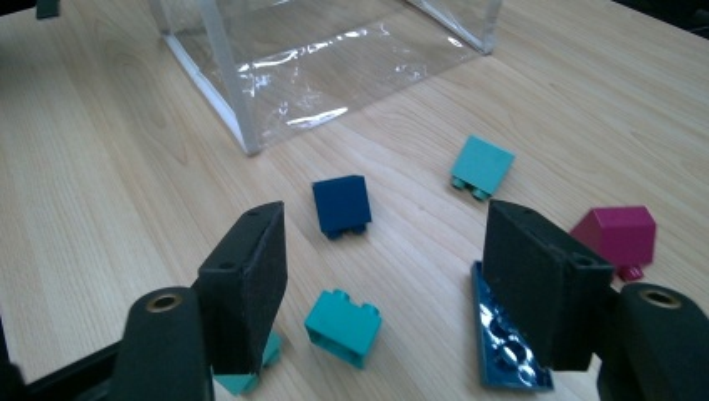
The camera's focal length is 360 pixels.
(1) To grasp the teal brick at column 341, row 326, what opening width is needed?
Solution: ~31 mm.
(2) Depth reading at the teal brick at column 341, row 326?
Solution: ~165 mm.
